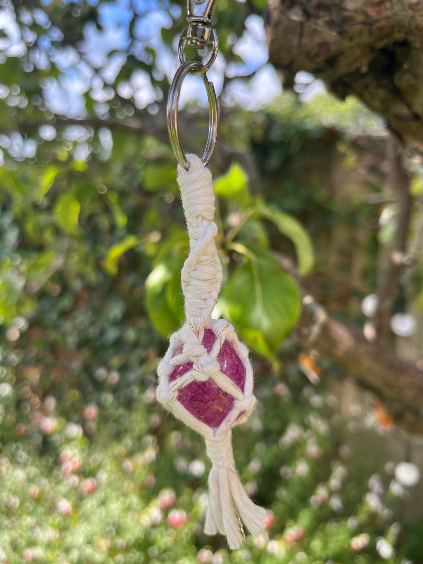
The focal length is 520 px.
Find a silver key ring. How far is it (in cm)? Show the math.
Location: (174, 113)
Edge pixels: (188, 61), (188, 168)
Size in the image = 168 - 61 = 107 px
Physical size ≈ 3.1 cm
Distance from the camera = focal length × physical size / size in the image = 520 × 3.1 / 107 = 15.1 cm
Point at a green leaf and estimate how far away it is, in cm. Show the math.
Location: (262, 296)
Edge pixels: (247, 246), (278, 346)
Size in the image = √((278 - 247)² + (346 - 246)²) = 105 px
Physical size ≈ 4.7 cm
Distance from the camera = focal length × physical size / size in the image = 520 × 4.7 / 105 = 23.3 cm
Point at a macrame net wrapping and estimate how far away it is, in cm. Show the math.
Location: (210, 363)
Edge pixels: (187, 157), (232, 546)
Size in the image = √((232 - 187)² + (546 - 157)²) = 392 px
Physical size ≈ 11.1 cm
Distance from the camera = focal length × physical size / size in the image = 520 × 11.1 / 392 = 14.7 cm
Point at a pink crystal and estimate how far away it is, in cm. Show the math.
Location: (208, 390)
Edge pixels: (200, 420), (225, 341)
Size in the image = √((225 - 200)² + (420 - 341)²) = 83 px
Physical size ≈ 2.3 cm
Distance from the camera = focal length × physical size / size in the image = 520 × 2.3 / 83 = 14.4 cm
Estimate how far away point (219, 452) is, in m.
0.148
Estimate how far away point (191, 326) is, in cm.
14.4
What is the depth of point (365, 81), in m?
0.209
